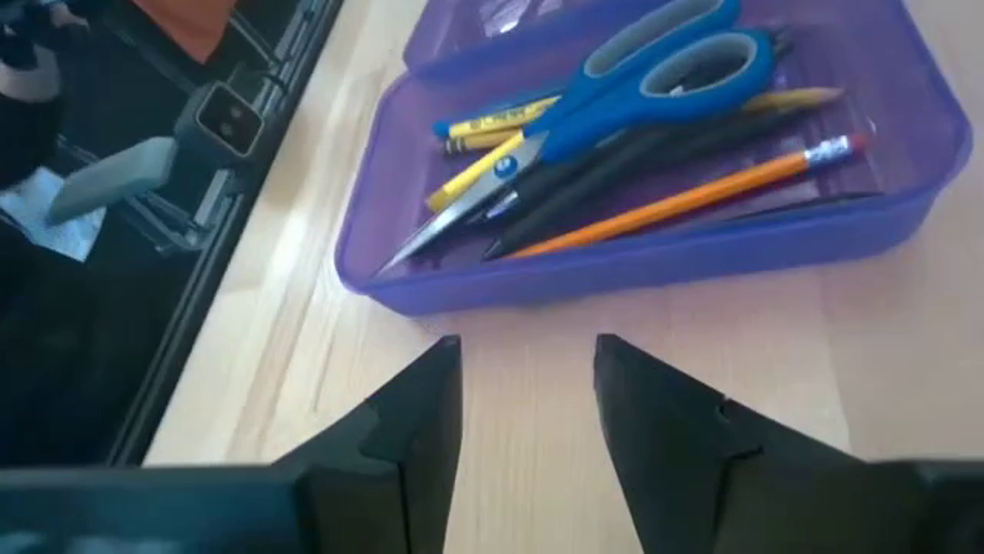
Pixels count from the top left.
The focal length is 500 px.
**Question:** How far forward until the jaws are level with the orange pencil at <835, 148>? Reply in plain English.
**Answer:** The forward distance from the fingertips along the tool axis to the orange pencil at <835, 148> is 8.4 centimeters.

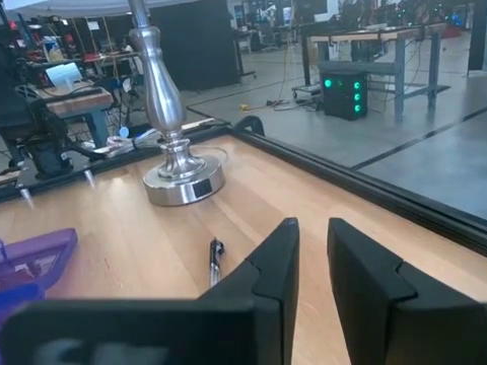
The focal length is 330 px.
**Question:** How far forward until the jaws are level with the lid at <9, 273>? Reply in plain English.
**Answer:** The forward distance from the fingertips along the tool axis to the lid at <9, 273> is 22.5 centimeters.

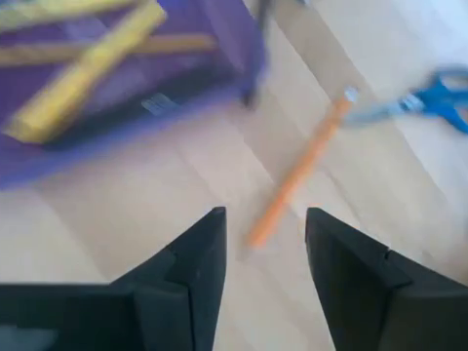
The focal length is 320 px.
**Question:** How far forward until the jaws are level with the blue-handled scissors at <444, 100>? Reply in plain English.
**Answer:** The forward distance from the fingertips along the tool axis to the blue-handled scissors at <444, 100> is 23.8 centimeters.

